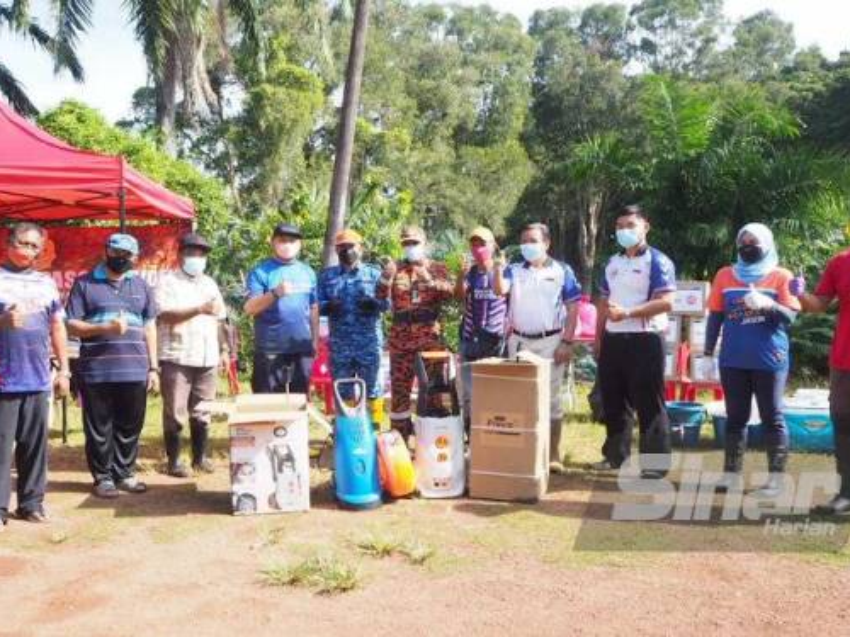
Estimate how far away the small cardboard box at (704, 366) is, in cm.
871.9
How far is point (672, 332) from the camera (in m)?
9.148
